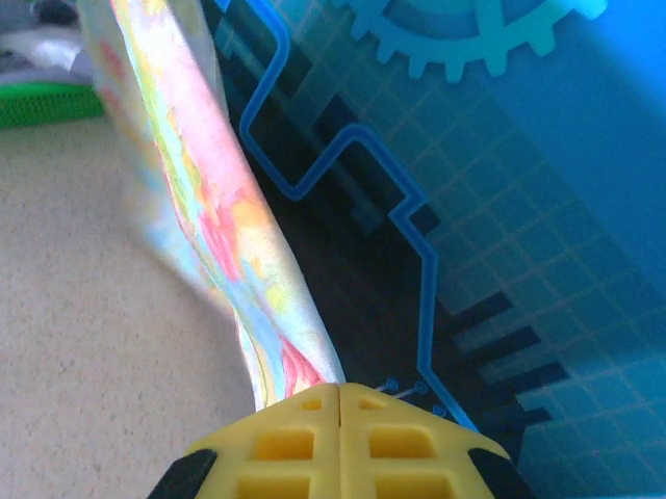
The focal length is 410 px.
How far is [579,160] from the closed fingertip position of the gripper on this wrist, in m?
0.317

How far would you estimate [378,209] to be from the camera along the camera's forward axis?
44.9cm

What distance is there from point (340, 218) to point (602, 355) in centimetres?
29.5

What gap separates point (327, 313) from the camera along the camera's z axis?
1.836 feet

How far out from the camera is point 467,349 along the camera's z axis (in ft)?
1.468

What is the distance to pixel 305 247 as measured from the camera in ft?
1.765

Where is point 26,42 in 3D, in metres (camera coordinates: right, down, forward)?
(-0.379, -0.260, 0.496)

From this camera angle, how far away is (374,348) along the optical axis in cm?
53.2

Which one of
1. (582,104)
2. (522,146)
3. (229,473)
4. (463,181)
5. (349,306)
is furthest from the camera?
(349,306)

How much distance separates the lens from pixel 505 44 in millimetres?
321

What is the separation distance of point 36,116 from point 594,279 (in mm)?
654

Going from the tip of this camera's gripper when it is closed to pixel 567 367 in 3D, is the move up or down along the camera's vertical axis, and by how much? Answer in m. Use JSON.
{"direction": "down", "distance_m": 0.075}

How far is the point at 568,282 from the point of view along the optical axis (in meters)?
0.358

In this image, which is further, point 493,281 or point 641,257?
point 493,281

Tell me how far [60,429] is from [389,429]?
0.449m

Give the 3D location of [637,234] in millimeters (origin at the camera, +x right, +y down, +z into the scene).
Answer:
(236, -15, 314)

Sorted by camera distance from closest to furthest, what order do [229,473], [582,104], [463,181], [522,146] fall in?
[229,473] < [582,104] < [522,146] < [463,181]

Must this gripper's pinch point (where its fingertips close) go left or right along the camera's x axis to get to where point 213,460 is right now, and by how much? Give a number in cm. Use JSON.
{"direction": "left", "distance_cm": 1.9}

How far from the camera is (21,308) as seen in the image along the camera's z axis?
1.398 feet

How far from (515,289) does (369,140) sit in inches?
8.17

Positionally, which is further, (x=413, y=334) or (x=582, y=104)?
(x=413, y=334)

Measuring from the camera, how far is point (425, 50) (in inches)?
14.13

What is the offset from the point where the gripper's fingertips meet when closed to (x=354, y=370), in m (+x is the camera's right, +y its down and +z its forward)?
(0.026, 0.129, 0.477)

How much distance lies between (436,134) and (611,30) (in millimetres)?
146

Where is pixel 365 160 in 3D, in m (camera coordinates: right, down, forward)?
(0.033, -0.100, 0.436)

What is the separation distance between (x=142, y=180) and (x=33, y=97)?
14.6cm
